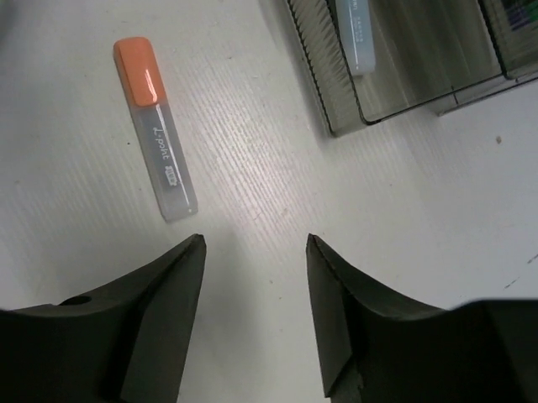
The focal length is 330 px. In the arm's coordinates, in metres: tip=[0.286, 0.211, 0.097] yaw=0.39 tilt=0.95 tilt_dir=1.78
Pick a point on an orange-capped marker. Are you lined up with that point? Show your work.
Orange-capped marker: pixel (133, 52)
Going straight down, the gripper lands at: (231, 234)
Offset right in the picture: about -0.065 m
Offset up in the picture: about 0.113 m
Picture right, in the arm's axes = (cos(yaw), sin(yaw)) = (cos(0.39), sin(0.39)) = (0.925, 0.380)
Picture up, in the arm's axes = (-sin(yaw), cos(yaw)) = (-0.380, 0.925)
Move = offset right * picture right + offset up * picture up = -0.065 * (0.925, 0.380) + 0.113 * (-0.380, 0.925) = (-0.103, 0.080) m
Goal = tip + move = (0.286, 0.211) + (-0.103, 0.080) = (0.183, 0.291) m
Length of the move = sqrt((-0.103)^2 + 0.080^2) = 0.130 m
Lined up (within 0.02 m)? 0.130 >= 0.02, so no
